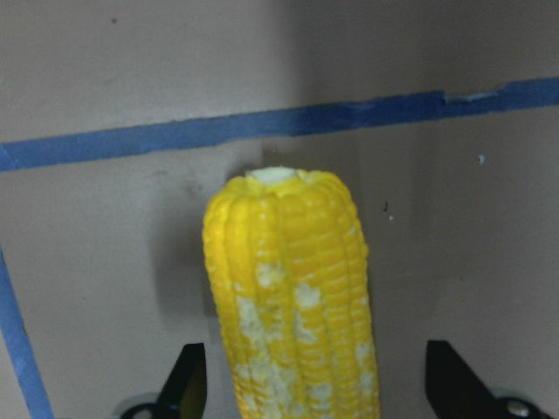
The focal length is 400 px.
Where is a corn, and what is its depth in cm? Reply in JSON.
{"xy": [286, 250], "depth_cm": 11.2}
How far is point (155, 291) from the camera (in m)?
0.162
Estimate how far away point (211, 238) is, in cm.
12.2
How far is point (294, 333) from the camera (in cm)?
11.7
